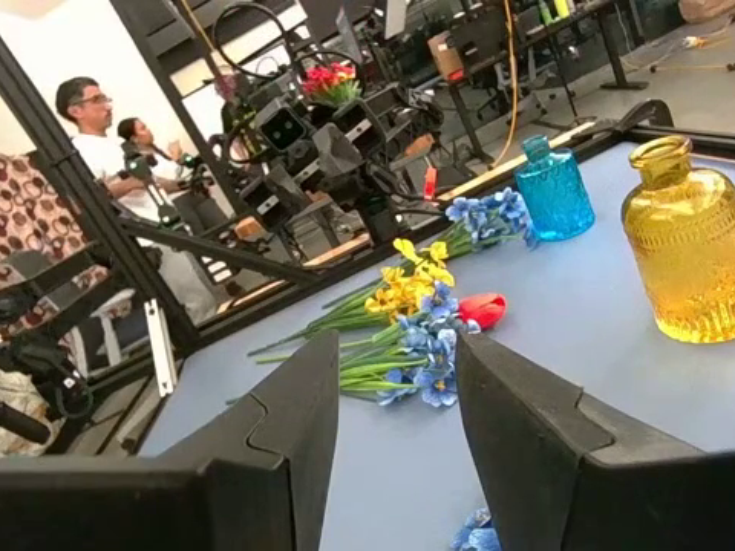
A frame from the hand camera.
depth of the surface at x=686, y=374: 31 cm
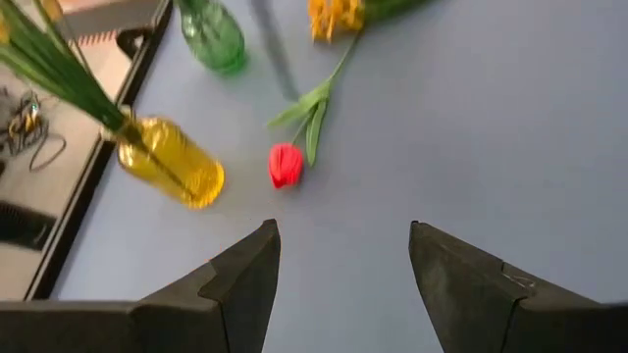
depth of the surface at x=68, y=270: 38 cm
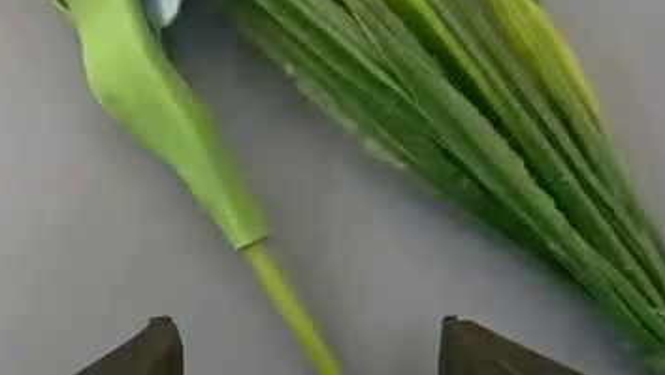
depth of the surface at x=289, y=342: 12 cm
